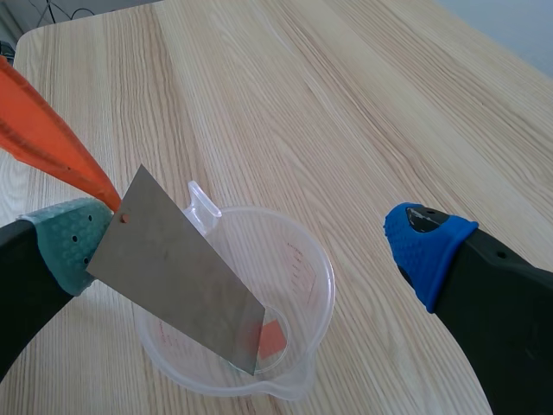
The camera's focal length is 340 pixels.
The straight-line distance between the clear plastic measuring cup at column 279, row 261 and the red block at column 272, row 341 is 2 inches.
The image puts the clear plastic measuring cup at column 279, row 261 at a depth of 10 inches.
